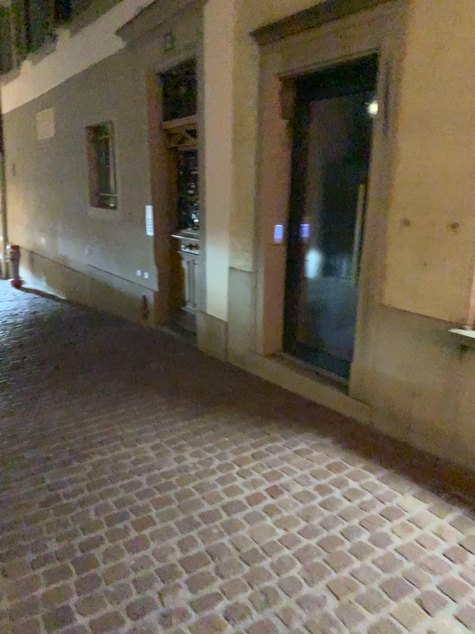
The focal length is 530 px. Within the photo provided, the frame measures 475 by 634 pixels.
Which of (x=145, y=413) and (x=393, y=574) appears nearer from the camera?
(x=393, y=574)

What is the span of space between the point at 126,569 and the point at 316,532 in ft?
2.47

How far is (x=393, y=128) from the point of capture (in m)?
2.75

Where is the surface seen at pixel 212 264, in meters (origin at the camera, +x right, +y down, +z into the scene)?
(-0.21, -0.39, 4.53)

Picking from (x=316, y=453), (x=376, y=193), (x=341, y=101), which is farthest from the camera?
(x=341, y=101)

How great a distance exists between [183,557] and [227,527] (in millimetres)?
240

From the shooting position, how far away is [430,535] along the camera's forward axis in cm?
207

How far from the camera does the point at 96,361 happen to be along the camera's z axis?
4449 millimetres

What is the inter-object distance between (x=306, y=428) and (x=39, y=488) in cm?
147

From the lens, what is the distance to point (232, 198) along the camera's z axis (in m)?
4.11

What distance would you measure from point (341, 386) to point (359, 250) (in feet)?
2.88

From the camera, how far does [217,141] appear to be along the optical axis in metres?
4.23

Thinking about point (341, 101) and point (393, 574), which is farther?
point (341, 101)

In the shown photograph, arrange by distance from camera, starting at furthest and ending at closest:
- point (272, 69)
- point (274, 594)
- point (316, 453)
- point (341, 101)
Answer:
point (272, 69)
point (341, 101)
point (316, 453)
point (274, 594)

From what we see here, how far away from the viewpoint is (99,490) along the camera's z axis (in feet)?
8.14

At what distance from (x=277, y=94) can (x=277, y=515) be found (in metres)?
2.69

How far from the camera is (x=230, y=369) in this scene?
4.20m

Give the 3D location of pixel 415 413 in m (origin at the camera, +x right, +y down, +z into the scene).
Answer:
(0.95, 0.55, 2.79)

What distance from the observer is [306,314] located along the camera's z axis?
12.4 ft

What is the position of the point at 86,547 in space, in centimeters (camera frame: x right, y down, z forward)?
(-59, 94, 208)

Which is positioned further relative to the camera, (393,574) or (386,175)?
(386,175)

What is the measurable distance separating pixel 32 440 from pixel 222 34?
10.4 ft

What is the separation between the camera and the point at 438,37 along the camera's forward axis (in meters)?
2.47
